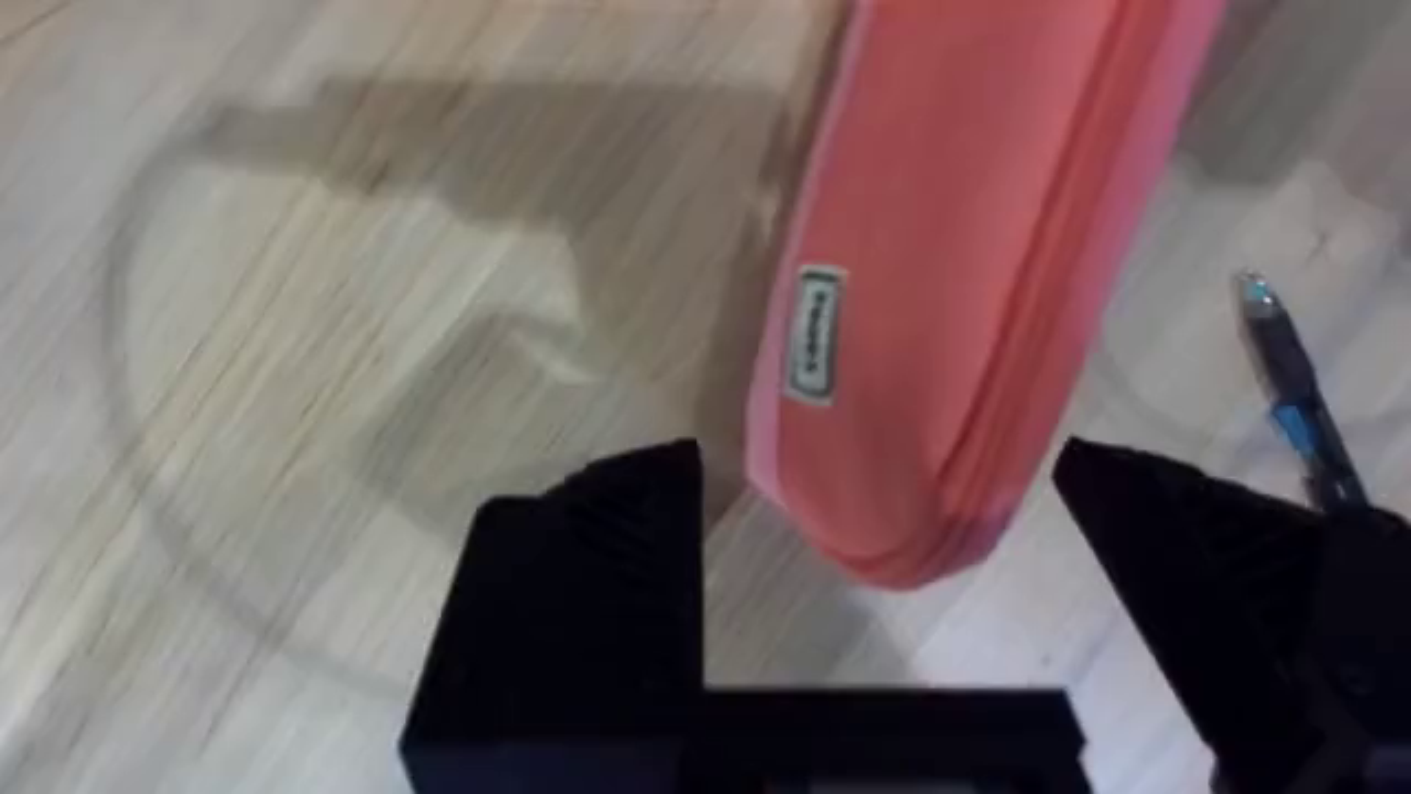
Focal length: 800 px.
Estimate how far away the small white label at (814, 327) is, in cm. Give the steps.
True size: about 3.6 cm
Endpoints: (808, 401), (820, 265)
Size in pixels = sqrt((820 - 808)^2 + (401 - 265)^2) = 137 px
Distance from the camera = focal length * true size / size in pixels = 800 * 3.6 / 137 = 21.0 cm
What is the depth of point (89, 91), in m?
0.21
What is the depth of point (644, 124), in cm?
24.0
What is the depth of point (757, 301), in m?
0.26
